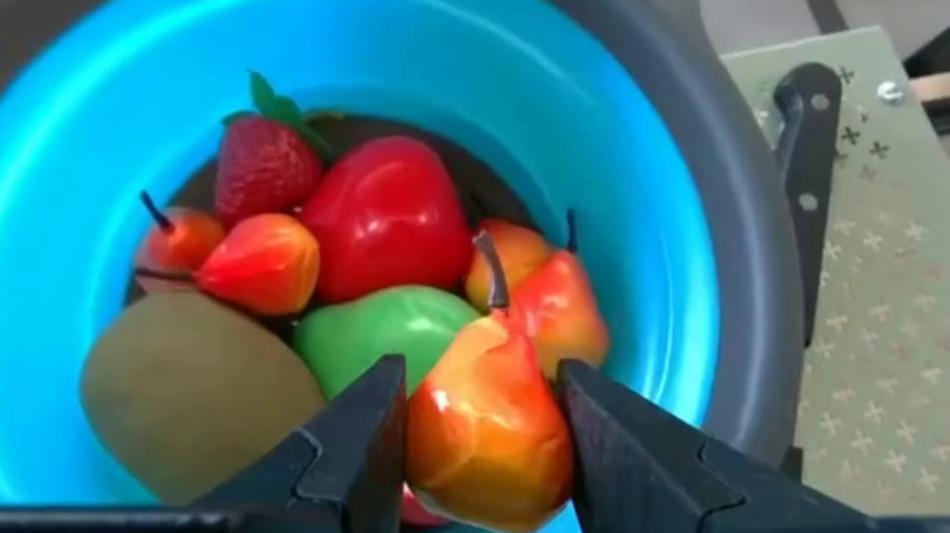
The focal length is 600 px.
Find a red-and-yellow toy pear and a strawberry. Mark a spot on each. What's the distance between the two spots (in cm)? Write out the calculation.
Red-and-yellow toy pear: pixel (489, 436), depth ≈ 8.9 cm
Strawberry: pixel (265, 162), depth ≈ 17.7 cm
Difference across the image ≈ 8.3 cm
Depth difference = 17.7 - 8.9 = 8.8 cm
Straight-line distance = √(difference across the image² + depth difference²) = √(8.3² + 8.8²) = 12.1 cm
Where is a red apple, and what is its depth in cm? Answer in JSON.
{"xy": [381, 210], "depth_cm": 18.0}
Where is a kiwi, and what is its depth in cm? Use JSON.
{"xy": [192, 392], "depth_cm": 14.0}
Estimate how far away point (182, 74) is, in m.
0.17
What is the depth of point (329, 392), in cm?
16.1
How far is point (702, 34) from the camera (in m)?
0.14
